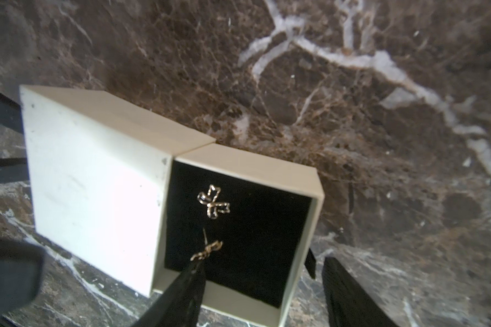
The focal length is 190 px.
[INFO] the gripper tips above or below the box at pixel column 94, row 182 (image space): below
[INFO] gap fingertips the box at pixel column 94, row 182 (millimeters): 89
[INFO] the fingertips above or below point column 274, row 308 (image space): above
